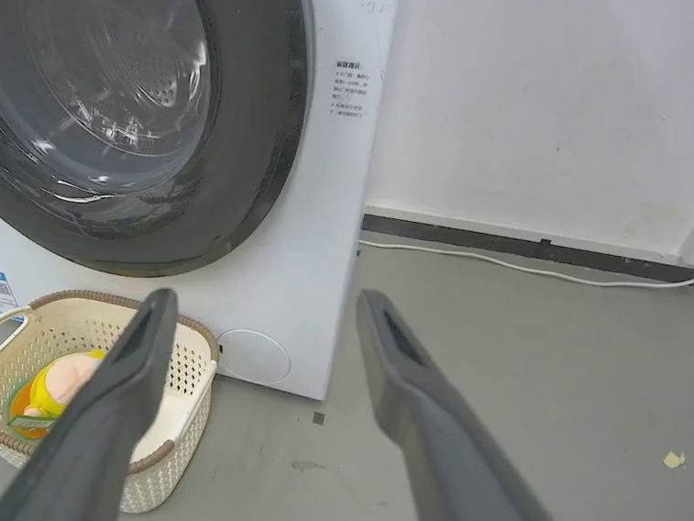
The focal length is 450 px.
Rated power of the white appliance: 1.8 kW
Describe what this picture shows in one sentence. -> Two dark gripper fingers reach over a grey floor in front of a white front-loading machine with a round door, with a cream basket holding a yellow and pink item at the left and a white cable along the wall.
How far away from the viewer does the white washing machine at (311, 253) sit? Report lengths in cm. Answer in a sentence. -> Its depth is about 51.4 cm.
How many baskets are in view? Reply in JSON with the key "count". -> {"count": 1}
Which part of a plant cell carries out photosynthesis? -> The chloroplast
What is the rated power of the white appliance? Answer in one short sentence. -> Its rated power is 1.8 kW.
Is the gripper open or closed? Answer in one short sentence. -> The gripper is open.
